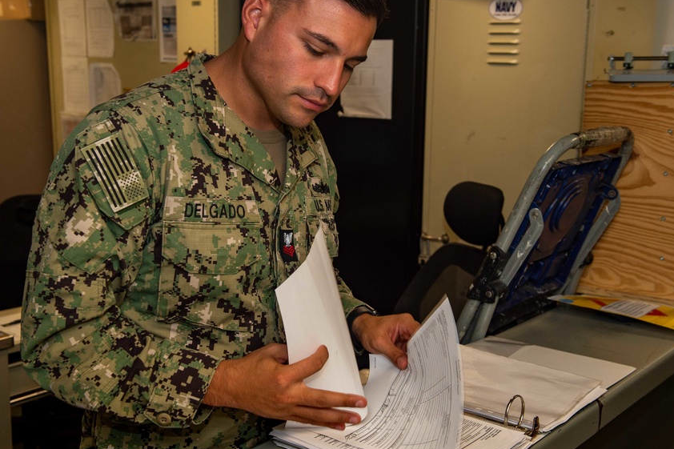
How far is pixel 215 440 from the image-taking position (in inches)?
50.5

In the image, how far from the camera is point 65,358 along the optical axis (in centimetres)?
105

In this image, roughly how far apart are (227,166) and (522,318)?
874 mm

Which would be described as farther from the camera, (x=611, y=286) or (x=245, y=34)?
(x=611, y=286)

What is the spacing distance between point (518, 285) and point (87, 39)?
306 centimetres

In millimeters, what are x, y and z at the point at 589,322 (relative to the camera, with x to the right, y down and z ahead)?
(586, 227, 1753)

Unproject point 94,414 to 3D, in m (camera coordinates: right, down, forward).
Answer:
(-0.41, 0.32, 1.28)

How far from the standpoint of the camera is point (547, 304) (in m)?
1.85

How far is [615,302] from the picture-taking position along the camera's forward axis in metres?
1.86

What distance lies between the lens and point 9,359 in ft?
7.42

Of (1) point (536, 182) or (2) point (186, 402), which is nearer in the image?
(2) point (186, 402)

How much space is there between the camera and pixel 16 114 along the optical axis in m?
4.35

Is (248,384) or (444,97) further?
(444,97)

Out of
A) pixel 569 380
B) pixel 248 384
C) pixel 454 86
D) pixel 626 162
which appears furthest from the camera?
pixel 454 86

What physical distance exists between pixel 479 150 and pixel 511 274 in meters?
1.19

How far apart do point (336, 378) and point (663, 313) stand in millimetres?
1039

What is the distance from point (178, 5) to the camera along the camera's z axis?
3369 mm

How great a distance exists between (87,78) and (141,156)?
3153 mm

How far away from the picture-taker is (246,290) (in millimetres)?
1243

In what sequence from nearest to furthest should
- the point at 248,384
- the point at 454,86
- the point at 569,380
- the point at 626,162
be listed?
the point at 248,384
the point at 569,380
the point at 626,162
the point at 454,86

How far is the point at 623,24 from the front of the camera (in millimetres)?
2503

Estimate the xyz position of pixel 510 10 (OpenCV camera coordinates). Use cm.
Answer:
(58, -71, 250)

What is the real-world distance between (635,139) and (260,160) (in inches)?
42.3
